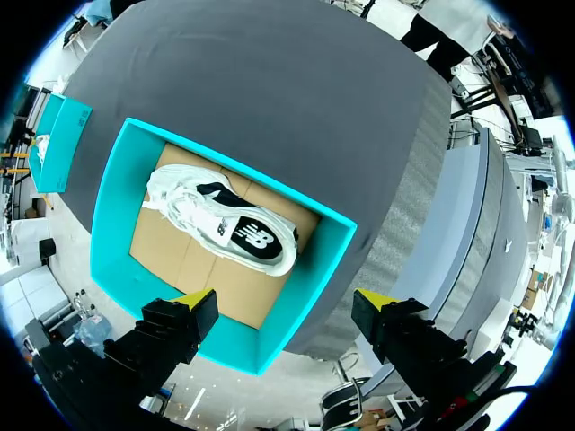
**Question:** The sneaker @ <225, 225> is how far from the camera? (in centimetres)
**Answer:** 24.8 centimetres or so.

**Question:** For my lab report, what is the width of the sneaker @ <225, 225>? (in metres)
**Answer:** Around 0.088 metres, I'd say.

